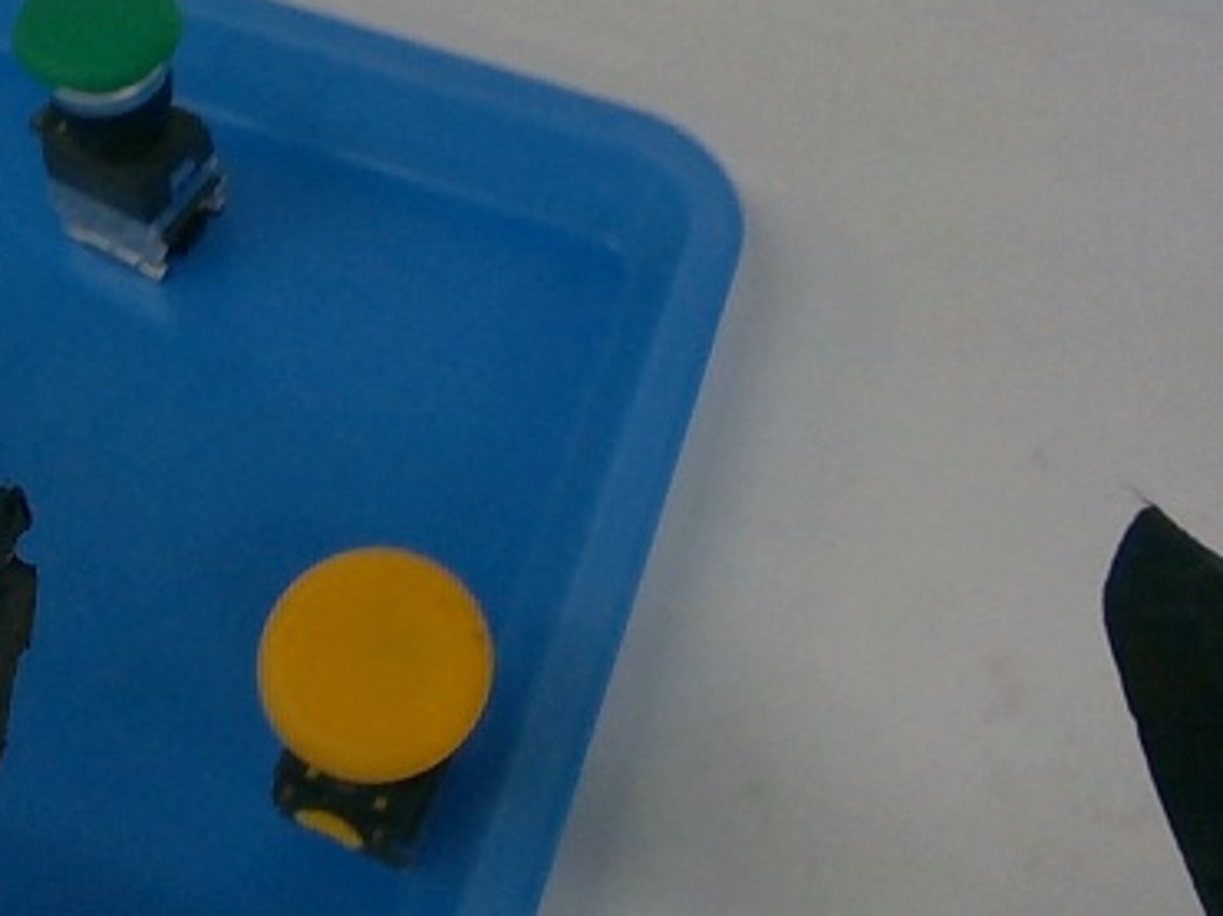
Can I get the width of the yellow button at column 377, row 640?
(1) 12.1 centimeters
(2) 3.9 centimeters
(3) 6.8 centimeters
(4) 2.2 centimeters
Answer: 2
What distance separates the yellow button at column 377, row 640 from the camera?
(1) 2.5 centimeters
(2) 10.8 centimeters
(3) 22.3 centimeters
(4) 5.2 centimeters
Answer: 3
